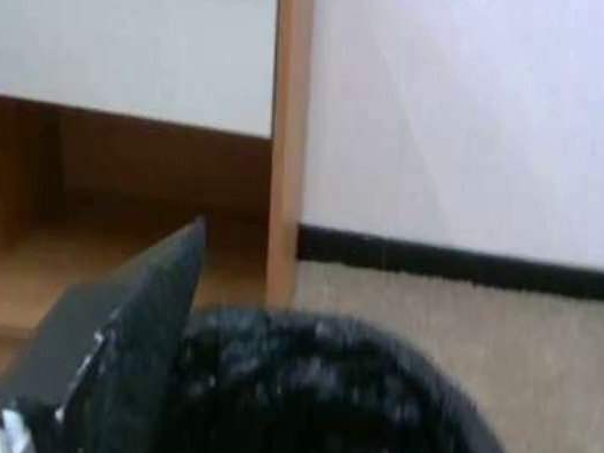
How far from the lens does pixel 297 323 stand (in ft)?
1.155

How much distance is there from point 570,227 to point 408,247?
0.277 meters

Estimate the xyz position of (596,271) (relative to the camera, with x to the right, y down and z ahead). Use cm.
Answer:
(51.5, 5.9, 92.2)

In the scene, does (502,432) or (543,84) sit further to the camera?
(543,84)

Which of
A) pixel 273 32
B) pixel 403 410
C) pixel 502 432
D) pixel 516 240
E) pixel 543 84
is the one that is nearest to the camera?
pixel 403 410

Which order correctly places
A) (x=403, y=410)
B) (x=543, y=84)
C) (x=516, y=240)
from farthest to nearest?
1. (x=516, y=240)
2. (x=543, y=84)
3. (x=403, y=410)

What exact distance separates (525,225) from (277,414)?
688mm

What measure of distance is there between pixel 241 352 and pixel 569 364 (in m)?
0.647

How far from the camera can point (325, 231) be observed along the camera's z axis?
0.938 metres

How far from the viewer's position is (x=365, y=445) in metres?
0.349

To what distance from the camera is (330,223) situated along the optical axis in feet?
3.090

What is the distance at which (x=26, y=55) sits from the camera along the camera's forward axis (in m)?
0.548

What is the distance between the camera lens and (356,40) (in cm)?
84.8

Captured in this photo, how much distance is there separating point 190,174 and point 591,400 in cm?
65.6

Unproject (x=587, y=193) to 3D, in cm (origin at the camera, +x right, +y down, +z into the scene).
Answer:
(47.7, -4.1, 88.6)

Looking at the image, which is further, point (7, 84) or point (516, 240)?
point (516, 240)

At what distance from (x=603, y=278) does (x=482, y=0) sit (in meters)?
0.426

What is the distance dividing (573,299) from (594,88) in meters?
0.281

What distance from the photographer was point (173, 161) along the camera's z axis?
89.9 centimetres

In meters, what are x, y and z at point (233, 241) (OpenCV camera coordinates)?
(-0.097, 0.018, 0.838)

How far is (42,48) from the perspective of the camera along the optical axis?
1.788 feet

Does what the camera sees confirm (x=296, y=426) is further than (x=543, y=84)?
No

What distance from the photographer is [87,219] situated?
0.852 meters
